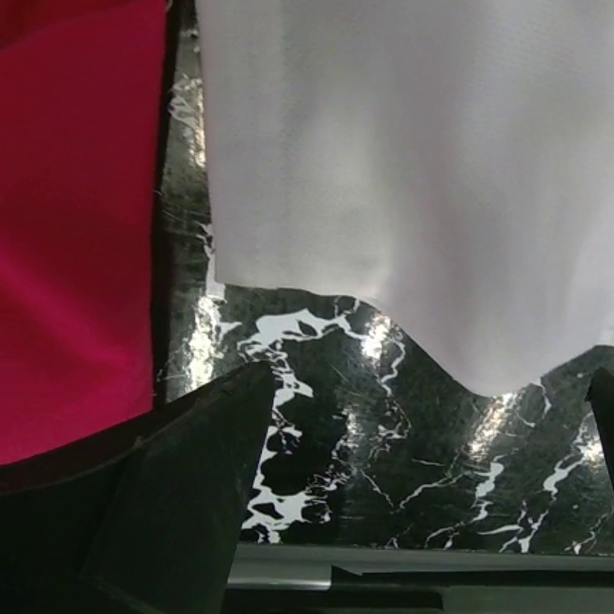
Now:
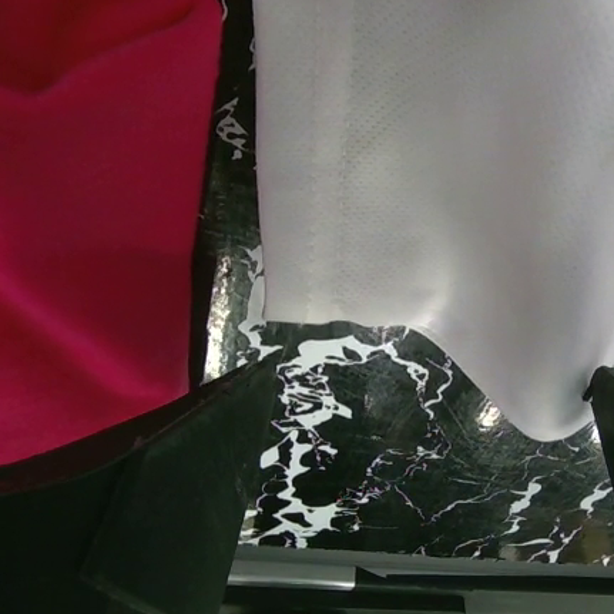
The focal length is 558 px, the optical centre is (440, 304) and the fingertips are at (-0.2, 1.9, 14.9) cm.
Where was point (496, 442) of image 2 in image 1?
[454, 419]
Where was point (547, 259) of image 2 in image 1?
[475, 222]
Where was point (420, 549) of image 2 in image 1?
[392, 540]
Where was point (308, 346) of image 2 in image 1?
[265, 322]
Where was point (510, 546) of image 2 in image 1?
[481, 534]
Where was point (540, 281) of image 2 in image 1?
[471, 243]
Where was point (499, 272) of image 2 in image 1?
[434, 238]
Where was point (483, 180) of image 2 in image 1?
[411, 149]
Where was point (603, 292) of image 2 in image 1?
[530, 254]
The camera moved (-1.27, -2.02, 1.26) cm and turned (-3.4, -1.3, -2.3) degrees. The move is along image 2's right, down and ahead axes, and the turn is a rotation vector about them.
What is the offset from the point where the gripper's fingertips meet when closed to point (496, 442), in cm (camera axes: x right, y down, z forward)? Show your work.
In image 1: (454, 419)
Lens distortion: small
Corrected for the turn = (454, 419) rotated by (3.4, 1.3, 2.3) degrees = (463, 386)
Disparity in y = 386 − 442 = -56 px
Pixels from centre = 386 − 304 = 82 px
Depth = (focal length × move down − pixels from centre × move ahead) ÷ disparity = (558 × (-2.02) − 82 × 1.26) ÷ (-56) = (-1127.16 − 103.32) ÷ (-56) = -1230.48 ÷ (-56) = 22.0 cm
Right of the camera = (x − centre x) × depth ÷ focal length = (496 − 440) × 22.0 ÷ 558 = 2.2 cm
Down from the camera = (y − centre y) × depth ÷ focal length = (442 − 304) × 22.0 ÷ 558 = 5.4 cm
Offset = (right, down, depth) − fingertips = (2.2, 5.4, 22.0) − (-0.2, 1.9, 14.9) = (2.4, 3.5, 7.1) cm
Between the fingers? no
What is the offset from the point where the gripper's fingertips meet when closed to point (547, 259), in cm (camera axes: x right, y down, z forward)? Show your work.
In image 1: (475, 222)
Lens distortion: small
Corrected for the turn = (475, 222) rotated by (3.4, 1.3, 2.3) degrees = (492, 189)
Disparity in y = 189 − 259 = -70 px
Pixels from centre = 189 − 304 = -115 px
Depth = (focal length × move down − pixels from centre × move ahead) ÷ disparity = (558 × (-2.02) − (-115) × 1.26) ÷ (-70) = (-1127.16 − (-144.9)) ÷ (-70) = -982.26 ÷ (-70) = 14.0 cm
Right of the camera = (x − centre x) × depth ÷ focal length = (547 − 440) × 14.0 ÷ 558 = 2.7 cm
Down from the camera = (y − centre y) × depth ÷ focal length = (259 − 304) × 14.0 ÷ 558 = -1.1 cm
Offset = (right, down, depth) − fingertips = (2.7, -1.1, 14.0) − (-0.2, 1.9, 14.9) = (2.9, -3.0, -0.9) cm
Between the fingers? no
